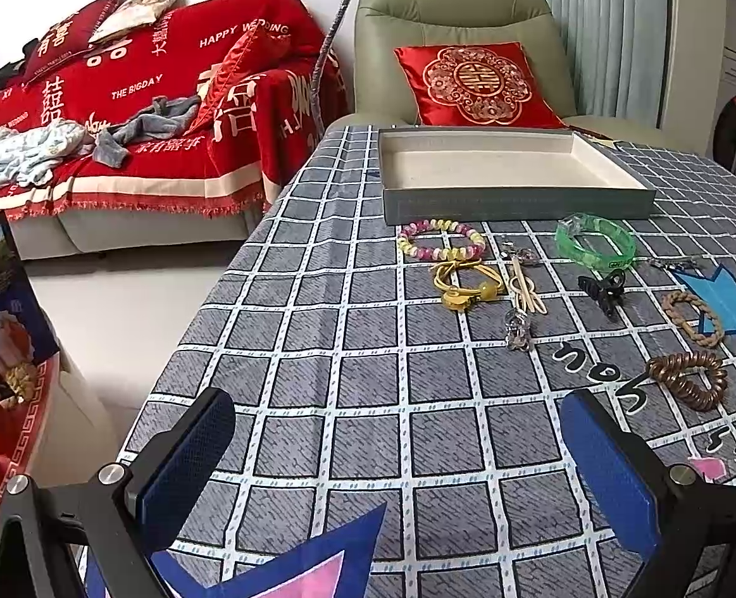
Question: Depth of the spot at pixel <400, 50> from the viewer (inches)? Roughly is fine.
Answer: ~41 inches.

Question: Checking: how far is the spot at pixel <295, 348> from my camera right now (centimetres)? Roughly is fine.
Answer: ~24 centimetres.

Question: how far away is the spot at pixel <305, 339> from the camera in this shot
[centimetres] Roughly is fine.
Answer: ~25 centimetres.

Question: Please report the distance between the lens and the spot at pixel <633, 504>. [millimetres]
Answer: ~60 millimetres.

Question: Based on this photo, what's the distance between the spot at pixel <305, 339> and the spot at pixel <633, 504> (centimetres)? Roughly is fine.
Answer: ~21 centimetres.

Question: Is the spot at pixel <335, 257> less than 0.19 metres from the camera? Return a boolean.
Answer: False

